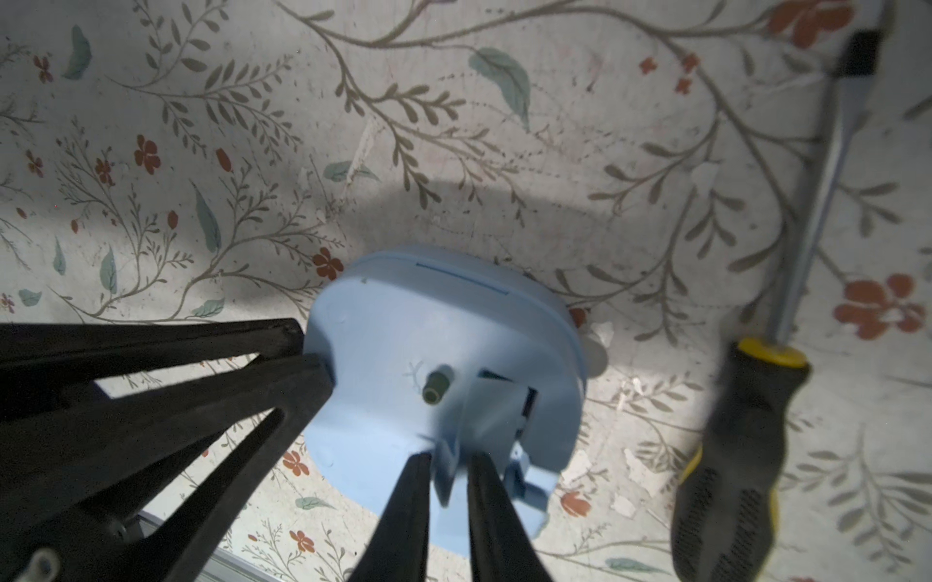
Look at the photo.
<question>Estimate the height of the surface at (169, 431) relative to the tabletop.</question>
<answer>About 8 centimeters</answer>
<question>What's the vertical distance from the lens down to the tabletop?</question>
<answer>About 12 centimeters</answer>
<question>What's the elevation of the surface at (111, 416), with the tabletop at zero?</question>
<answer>About 8 centimeters</answer>
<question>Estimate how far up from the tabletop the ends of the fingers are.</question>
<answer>About 5 centimeters</answer>
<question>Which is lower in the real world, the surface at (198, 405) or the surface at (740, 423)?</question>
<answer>The surface at (740, 423)</answer>
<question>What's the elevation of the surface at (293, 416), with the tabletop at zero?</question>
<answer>About 5 centimeters</answer>
